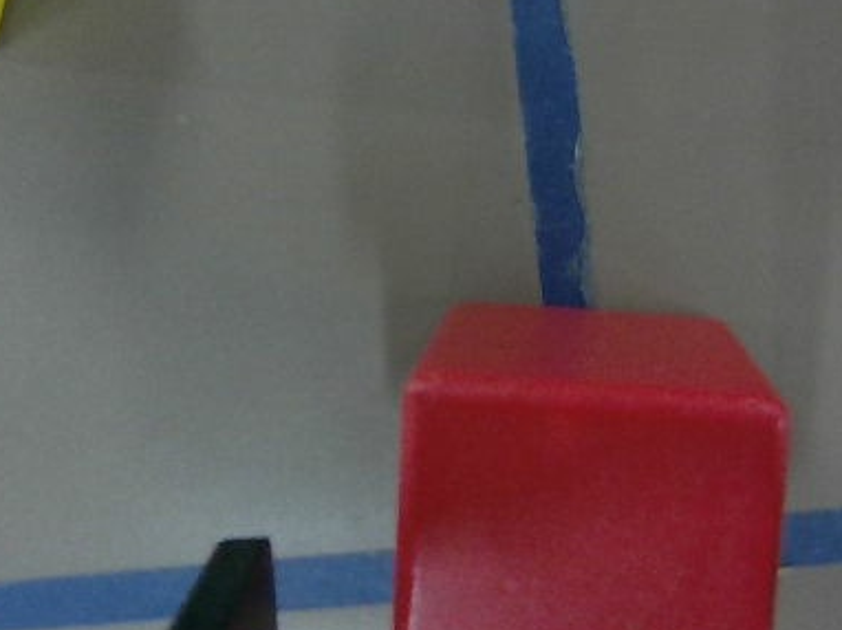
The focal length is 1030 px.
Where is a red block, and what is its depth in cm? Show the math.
Position in the image: (594, 470)
Opposite edges: (402, 507), (778, 525)
Apparent span = √((778 − 402)² + (525 − 507)²) = 376 px
Actual span ≈ 4.8 cm
Distance = focal length × actual span / apparent span = 1030 × 4.8 / 376 = 13.1 cm
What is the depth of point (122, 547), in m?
0.189
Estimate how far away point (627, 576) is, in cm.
13.1
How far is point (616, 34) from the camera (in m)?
0.174
